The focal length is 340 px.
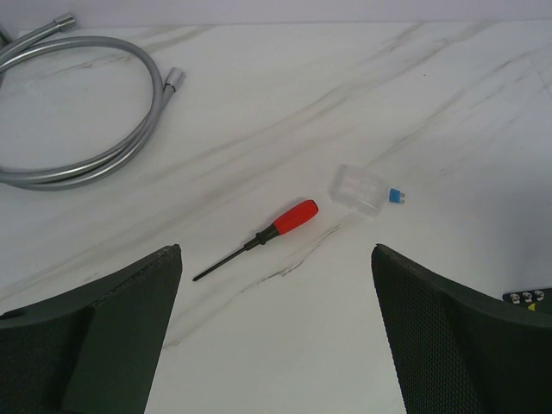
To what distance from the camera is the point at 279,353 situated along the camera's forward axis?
0.35m

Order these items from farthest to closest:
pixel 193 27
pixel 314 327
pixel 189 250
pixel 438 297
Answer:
pixel 193 27 → pixel 189 250 → pixel 314 327 → pixel 438 297

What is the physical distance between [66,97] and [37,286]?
0.904ft

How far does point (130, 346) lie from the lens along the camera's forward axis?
0.11 meters

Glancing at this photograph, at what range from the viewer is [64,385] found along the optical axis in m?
0.08

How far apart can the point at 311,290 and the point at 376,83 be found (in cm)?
34.5

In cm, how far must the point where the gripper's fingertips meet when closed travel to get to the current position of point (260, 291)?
23.9

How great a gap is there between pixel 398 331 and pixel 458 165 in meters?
0.43

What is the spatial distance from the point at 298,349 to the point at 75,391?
29.7cm

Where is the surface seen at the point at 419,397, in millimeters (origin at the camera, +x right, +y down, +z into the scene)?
(40, 53, 93)

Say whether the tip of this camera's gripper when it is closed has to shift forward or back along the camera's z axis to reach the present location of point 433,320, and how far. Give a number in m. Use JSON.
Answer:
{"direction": "back", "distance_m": 0.068}

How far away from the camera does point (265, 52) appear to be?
0.54m

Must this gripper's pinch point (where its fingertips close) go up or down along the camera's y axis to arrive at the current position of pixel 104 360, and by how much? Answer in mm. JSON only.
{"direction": "down", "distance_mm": 25}

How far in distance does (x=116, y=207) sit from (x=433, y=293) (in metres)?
0.41

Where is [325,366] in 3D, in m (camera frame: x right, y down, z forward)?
(0.051, 0.162, 0.346)

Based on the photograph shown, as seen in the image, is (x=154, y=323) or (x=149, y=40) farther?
(x=149, y=40)

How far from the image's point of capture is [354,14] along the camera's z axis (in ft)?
1.90

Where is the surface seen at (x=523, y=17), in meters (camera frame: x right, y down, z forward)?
(0.455, -0.351, 0.616)

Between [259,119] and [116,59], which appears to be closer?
[259,119]

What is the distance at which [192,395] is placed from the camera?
329 mm

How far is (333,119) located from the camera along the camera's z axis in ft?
1.61

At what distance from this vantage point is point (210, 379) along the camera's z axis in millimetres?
336

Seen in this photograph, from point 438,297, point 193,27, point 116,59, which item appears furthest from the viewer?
point 193,27

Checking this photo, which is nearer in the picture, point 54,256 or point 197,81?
point 54,256

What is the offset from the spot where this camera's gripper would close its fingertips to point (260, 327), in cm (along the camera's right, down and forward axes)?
(-1.1, 10.9, 21.0)

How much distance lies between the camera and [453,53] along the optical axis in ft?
1.87

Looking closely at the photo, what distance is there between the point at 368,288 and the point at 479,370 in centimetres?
33.6
